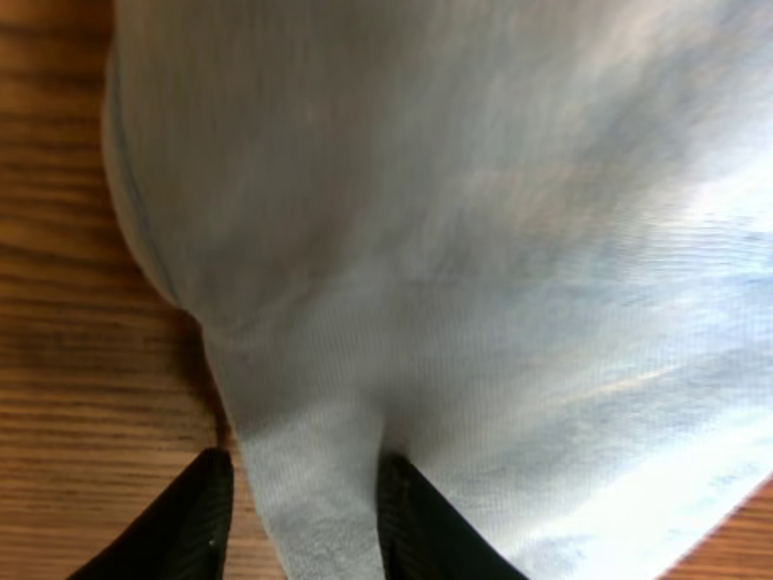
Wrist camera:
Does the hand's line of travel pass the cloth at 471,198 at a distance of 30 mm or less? No
